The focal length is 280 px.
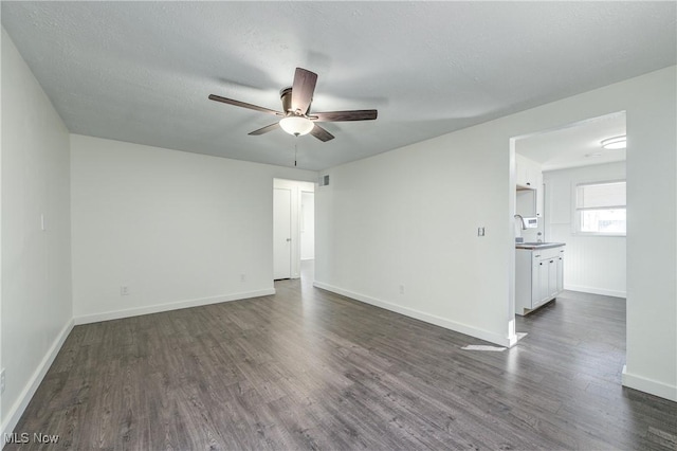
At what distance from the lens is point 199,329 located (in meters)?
3.41

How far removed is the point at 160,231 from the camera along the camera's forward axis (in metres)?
4.14

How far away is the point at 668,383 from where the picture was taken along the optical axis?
2.03 meters

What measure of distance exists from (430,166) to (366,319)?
2.24m

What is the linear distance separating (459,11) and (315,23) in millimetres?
786

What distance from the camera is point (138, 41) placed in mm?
1738

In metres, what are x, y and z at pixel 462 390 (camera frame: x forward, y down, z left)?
(2.15, 1.28, -0.97)

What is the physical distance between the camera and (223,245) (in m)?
4.68

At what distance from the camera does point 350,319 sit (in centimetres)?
382

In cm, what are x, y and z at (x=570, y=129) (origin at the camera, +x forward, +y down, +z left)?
(327, -113, -274)

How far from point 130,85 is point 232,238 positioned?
9.36 feet

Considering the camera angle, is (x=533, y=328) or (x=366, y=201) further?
(x=366, y=201)

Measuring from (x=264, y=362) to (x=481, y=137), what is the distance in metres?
3.30

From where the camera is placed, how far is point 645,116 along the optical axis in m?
2.12

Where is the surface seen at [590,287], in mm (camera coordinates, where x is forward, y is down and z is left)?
(5145, 1151, -4694)

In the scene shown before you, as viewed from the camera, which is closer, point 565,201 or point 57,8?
point 57,8

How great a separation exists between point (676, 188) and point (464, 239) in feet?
5.48

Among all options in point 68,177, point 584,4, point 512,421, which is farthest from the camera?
point 68,177

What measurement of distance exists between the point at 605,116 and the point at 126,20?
3.55 metres

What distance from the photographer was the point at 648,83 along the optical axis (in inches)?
83.0

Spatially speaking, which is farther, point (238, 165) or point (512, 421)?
point (238, 165)

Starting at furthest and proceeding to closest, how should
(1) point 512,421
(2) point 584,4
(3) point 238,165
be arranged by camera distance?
(3) point 238,165, (1) point 512,421, (2) point 584,4

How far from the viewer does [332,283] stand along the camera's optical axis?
541 centimetres
